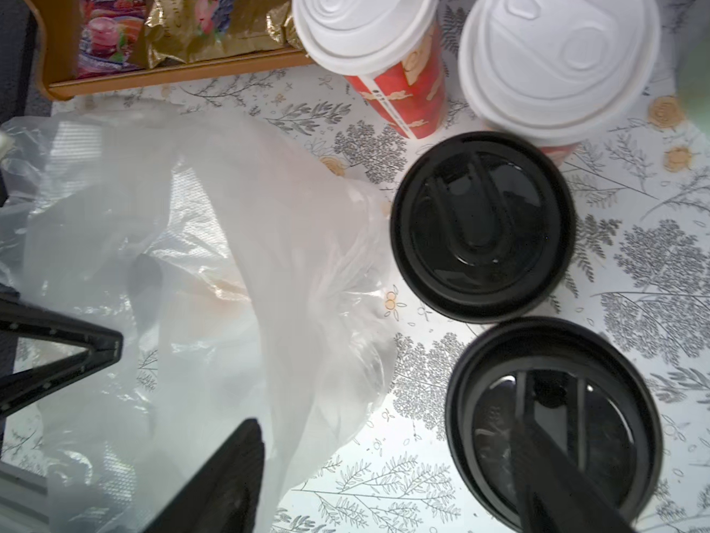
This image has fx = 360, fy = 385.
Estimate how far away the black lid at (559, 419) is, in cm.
14.7
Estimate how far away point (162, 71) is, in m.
0.442
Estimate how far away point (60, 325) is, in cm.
17.7
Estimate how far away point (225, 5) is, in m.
0.399
